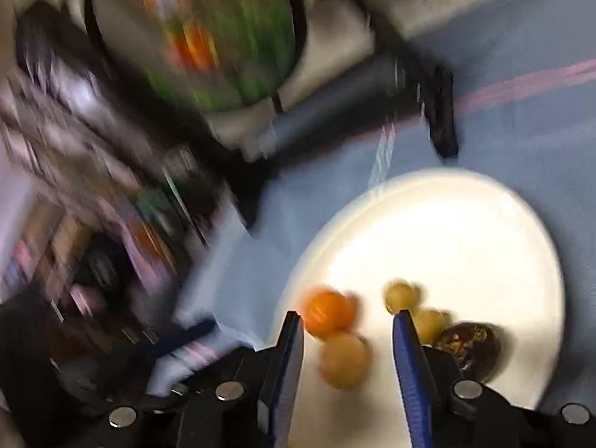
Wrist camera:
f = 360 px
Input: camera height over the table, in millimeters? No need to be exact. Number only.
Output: 231
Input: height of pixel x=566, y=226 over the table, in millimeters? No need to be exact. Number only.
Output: 0
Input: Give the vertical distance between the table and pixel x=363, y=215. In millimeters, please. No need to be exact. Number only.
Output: 30
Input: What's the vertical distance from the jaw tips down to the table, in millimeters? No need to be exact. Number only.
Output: 140
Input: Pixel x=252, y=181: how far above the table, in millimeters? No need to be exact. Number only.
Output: 45
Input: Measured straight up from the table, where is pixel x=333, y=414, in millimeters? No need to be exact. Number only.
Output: 18
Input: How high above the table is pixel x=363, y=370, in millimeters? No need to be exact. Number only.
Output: 19
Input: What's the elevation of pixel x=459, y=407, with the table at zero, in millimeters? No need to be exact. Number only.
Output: 155
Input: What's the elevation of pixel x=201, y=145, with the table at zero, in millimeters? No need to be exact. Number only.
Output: 149
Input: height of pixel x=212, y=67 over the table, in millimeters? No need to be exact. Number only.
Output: 208
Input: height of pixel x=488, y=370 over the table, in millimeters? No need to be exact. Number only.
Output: 22
